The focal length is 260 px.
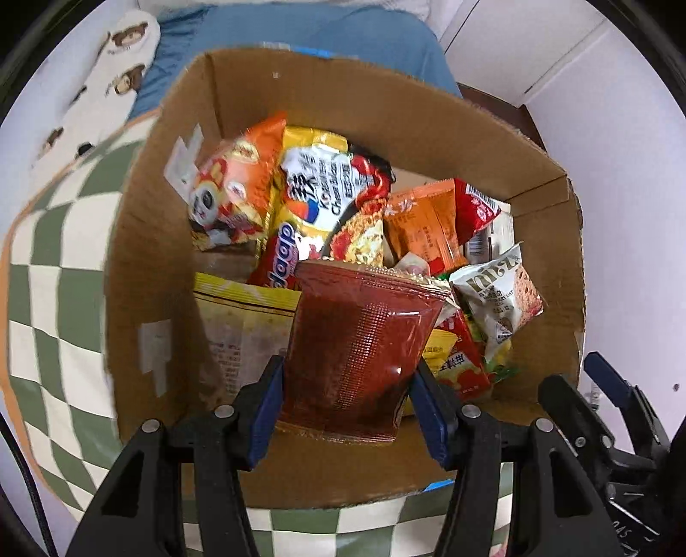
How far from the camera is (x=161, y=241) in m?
0.128

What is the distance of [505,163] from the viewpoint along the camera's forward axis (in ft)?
0.637

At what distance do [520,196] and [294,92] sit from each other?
10.27 inches

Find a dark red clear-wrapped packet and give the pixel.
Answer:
(356, 347)

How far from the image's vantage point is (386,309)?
0.325 feet

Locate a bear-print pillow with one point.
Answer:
(107, 82)

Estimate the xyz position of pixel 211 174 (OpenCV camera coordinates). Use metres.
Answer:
(-0.087, -0.075, 0.141)

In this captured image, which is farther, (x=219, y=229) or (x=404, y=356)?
(x=219, y=229)

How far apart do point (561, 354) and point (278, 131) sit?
1.018ft

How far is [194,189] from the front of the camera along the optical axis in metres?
0.152

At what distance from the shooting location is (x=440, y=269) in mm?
209

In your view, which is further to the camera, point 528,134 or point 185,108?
point 528,134

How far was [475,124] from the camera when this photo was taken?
0.154 metres

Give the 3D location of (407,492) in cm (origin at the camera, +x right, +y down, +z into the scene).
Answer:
(3.3, 11.0, 10.9)

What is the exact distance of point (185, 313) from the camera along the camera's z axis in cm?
17.4

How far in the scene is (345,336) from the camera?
0.328 feet

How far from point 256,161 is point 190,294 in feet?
0.370

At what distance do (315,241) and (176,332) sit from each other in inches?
4.71

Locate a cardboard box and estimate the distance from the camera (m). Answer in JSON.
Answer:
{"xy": [326, 90], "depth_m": 0.139}
